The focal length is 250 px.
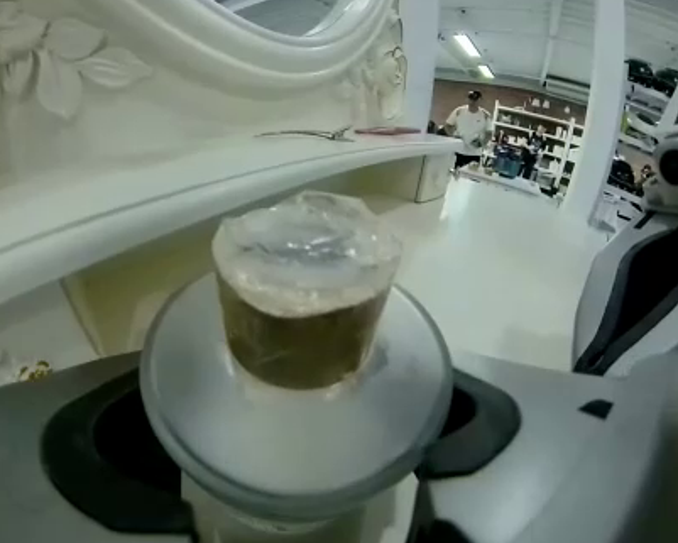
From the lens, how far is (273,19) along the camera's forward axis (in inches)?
102.75

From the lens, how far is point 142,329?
0.12 meters

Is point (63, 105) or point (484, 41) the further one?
point (484, 41)

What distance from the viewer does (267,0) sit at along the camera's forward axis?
2214mm

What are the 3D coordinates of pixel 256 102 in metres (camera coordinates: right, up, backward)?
(-0.071, 0.153, -0.190)

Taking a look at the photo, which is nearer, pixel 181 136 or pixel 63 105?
pixel 63 105

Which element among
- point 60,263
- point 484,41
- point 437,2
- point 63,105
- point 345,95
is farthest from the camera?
point 484,41

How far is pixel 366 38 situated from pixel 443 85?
557.4 centimetres

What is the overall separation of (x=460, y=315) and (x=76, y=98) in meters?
0.30

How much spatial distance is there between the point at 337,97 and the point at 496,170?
289.0 cm

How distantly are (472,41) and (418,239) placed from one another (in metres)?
5.22

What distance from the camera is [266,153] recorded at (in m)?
0.13

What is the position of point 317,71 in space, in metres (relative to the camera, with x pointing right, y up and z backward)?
(-0.015, 0.208, -0.218)

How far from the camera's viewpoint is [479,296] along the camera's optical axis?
0.21m

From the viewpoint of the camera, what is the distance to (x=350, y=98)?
30.3cm

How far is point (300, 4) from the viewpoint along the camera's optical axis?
7.568ft

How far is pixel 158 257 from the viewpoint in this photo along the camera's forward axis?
0.16 m

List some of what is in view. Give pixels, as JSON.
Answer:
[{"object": "small container", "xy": [301, 290]}]
